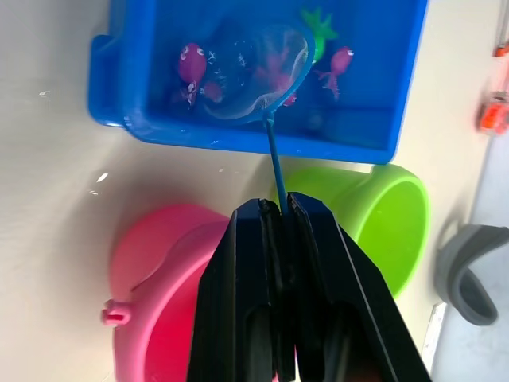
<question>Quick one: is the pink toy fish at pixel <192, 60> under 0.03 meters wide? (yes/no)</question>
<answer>yes</answer>
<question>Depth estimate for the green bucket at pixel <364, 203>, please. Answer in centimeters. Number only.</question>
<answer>20.4</answer>
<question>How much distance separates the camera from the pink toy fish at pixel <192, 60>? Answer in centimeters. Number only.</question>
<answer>17.7</answer>
